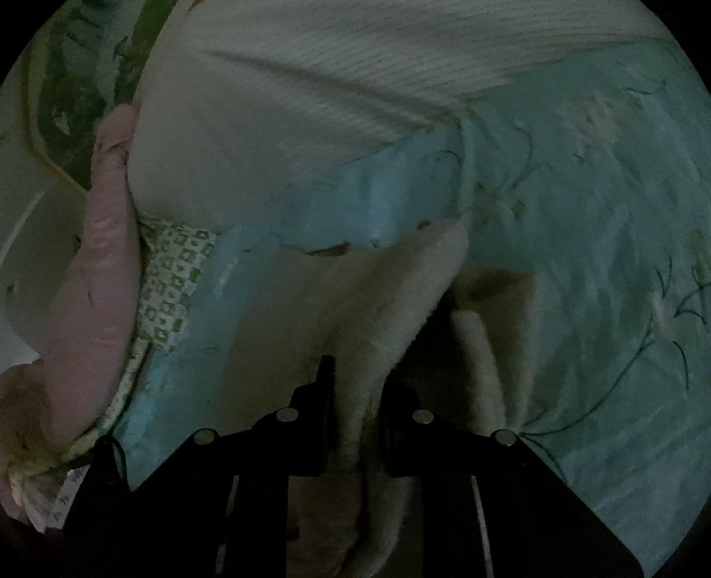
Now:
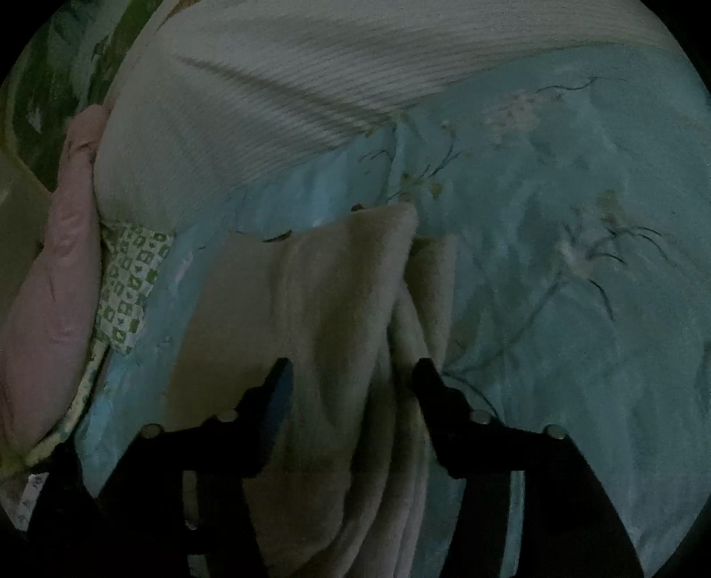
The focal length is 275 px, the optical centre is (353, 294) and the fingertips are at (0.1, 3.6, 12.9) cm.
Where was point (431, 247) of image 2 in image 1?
[521, 286]
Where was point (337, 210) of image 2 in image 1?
[398, 222]
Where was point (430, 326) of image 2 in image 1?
[513, 382]
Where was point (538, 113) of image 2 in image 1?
[619, 120]
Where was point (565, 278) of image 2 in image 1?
[652, 337]
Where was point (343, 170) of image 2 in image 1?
[403, 172]
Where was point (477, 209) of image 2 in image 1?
[565, 238]
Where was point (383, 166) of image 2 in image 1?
[451, 171]
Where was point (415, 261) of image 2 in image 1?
[503, 301]
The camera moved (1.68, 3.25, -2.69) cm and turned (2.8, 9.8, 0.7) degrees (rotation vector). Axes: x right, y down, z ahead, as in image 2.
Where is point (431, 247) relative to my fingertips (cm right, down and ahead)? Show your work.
Match in image 1: (521, 286)
Lens distortion: significant, but it mostly cancels in the depth
Corrected for the turn = (521, 286) rotated by (-2.8, -9.8, -0.7) degrees = (462, 298)
Shift in y = 298 - 247 = 51 px
Pixels from centre = 298 - 294 = 4 px
Depth = (focal length * move down - pixels from centre * move ahead) / shift = (275 * 3.25 - 4 * (-2.69)) / 51 = (893.75 - (-10.76)) / 51 = 904.51 / 51 = 17.7 cm
Right of the camera ≈ 5.2 cm
Down from the camera ≈ -3.1 cm
Offset = (right, down, depth) - fingertips = (5.2, -3.1, 17.7) - (0.1, 3.6, 12.9) = (5.1, -6.7, 4.8) cm
Would closing now pinch that exact spot? no
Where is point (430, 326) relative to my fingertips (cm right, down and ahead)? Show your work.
Match in image 1: (513, 382)
Lens distortion: too large to triangulate
Estimated depth ≈ 14.7 cm
Right of the camera = (x - centre x) * depth / focal length = (430 - 353) * 14.7 / 275 = 4.1 cm
Down from the camera = (y - centre y) * depth / focal length = (326 - 294) * 14.7 / 275 = 1.7 cm
Offset = (right, down, depth) - fingertips = (4.1, 1.7, 14.7) - (0.1, 3.6, 12.9) = (4.0, -1.9, 1.8) cm
Would closing now pinch that exact spot? no
